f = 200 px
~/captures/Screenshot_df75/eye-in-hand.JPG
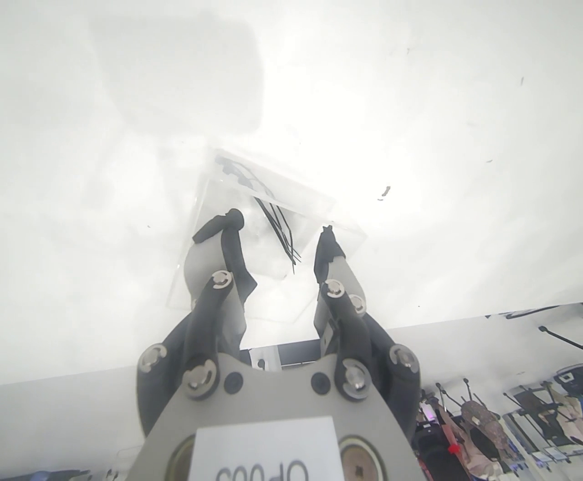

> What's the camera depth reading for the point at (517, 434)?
3.5 m
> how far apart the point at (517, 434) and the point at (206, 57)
6.4 m
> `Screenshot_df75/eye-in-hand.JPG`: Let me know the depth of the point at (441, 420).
2.9 m
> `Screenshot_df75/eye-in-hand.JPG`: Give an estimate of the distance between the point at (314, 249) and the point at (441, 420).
4.4 m
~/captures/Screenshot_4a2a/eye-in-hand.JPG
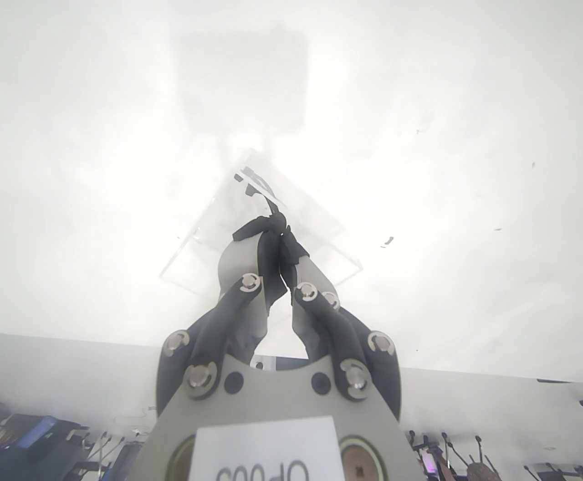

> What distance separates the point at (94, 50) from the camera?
0.1 m
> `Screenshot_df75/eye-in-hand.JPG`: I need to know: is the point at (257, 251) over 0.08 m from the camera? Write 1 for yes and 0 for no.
1
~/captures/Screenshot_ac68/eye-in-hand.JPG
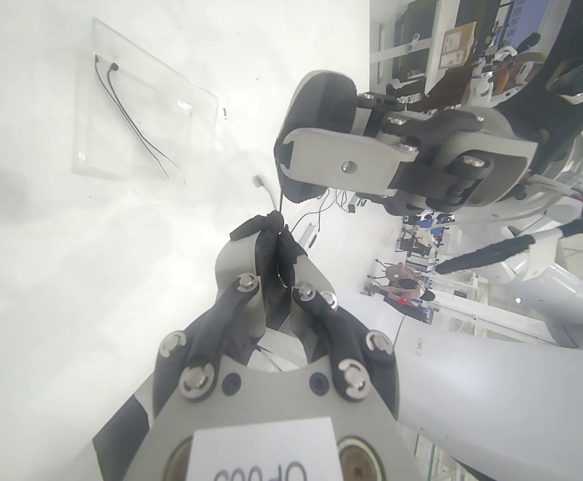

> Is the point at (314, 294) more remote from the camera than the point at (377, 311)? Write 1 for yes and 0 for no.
0
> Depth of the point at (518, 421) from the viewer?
0.3 m
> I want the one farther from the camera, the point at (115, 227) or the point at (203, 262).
the point at (203, 262)
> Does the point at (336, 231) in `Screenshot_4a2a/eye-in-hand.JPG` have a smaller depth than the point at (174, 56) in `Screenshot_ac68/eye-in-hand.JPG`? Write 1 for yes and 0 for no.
1
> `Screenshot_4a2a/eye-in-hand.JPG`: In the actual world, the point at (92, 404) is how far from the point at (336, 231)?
4.1 m
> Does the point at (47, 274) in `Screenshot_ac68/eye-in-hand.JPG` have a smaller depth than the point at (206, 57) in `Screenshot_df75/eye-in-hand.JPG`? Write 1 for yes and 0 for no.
0
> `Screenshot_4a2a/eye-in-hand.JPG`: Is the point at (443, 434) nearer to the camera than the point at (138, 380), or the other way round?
the point at (138, 380)
